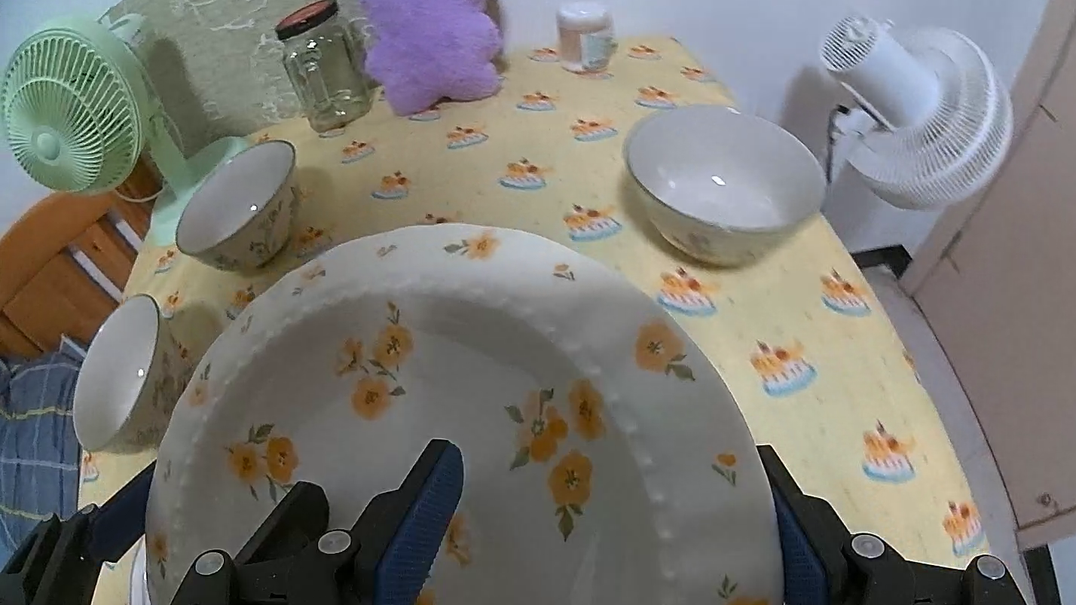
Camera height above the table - 9.7 in.
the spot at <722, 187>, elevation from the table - 1.1 in.
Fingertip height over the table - 4.6 in.
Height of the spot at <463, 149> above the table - 0.0 in.
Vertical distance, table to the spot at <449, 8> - 4.2 in.
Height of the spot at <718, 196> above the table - 0.9 in.
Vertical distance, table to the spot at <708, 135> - 2.2 in.
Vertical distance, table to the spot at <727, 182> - 1.2 in.
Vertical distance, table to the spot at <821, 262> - 0.0 in.
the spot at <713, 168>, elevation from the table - 1.4 in.
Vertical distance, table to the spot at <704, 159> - 1.6 in.
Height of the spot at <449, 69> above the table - 1.8 in.
